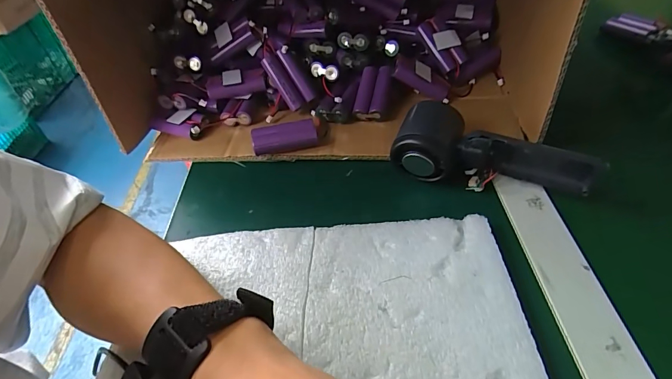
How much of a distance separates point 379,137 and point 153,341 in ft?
0.948

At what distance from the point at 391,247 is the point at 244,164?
187 mm

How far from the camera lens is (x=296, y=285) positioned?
0.282 meters

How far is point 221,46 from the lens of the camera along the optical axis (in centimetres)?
45.0

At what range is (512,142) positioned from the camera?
0.314 m

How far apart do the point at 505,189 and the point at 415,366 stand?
7.25 inches

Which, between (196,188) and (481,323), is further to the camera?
(196,188)

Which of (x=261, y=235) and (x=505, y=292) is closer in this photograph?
(x=505, y=292)

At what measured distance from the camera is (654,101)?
495 millimetres

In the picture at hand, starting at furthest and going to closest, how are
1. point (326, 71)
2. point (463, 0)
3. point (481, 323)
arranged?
point (463, 0) > point (326, 71) > point (481, 323)

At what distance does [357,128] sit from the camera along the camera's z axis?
0.420 metres

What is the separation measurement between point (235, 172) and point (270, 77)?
12.0 centimetres

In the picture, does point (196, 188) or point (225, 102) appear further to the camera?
point (225, 102)

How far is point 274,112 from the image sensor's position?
44.9 centimetres

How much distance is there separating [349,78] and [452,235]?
23.6cm

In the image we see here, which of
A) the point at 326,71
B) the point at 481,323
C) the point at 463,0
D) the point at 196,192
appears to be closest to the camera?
the point at 481,323

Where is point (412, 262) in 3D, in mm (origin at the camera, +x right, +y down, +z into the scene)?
(57, 54, 287)

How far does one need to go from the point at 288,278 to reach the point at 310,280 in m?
0.017

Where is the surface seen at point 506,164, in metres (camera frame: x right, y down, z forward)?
(0.152, -0.022, 0.341)

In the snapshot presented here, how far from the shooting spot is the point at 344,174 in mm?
382

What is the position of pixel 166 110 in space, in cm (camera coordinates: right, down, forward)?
(-19.6, -9.2, 44.4)

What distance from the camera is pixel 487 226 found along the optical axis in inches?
11.89

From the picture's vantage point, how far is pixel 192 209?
365mm
